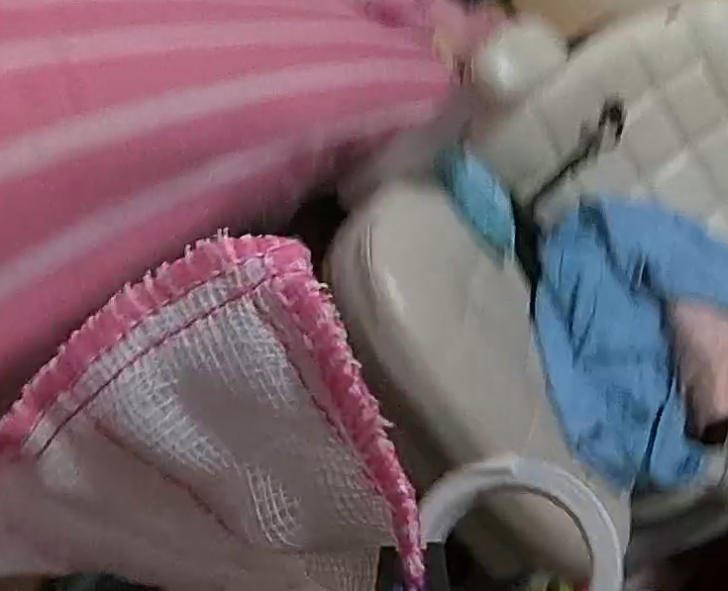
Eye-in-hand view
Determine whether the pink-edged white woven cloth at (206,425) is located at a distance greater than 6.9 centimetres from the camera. Yep.
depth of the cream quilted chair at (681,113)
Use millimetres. 940 millimetres.
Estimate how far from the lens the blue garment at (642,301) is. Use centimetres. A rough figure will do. 78 centimetres.
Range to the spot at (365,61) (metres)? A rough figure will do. 0.74 metres.
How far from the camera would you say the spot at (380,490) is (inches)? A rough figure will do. 4 inches.
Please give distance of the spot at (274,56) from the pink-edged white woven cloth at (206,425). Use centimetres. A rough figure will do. 53 centimetres.
